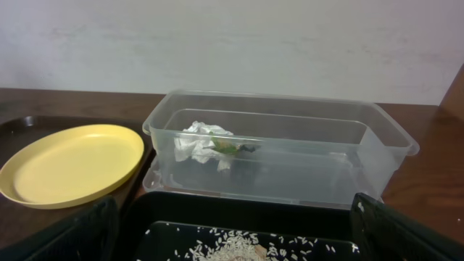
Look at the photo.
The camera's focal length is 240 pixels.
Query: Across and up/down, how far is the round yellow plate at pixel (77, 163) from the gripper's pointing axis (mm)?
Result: Move the gripper 237 mm to the left and 127 mm down.
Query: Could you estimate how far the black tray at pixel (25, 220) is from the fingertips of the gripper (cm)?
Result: 30.6 cm, roughly.
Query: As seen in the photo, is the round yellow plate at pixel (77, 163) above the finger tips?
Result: Yes.
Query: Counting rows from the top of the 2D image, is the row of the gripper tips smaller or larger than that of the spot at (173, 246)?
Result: The row number is smaller for the gripper tips.
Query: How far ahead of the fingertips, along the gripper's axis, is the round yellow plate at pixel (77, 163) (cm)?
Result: About 23.3 cm.
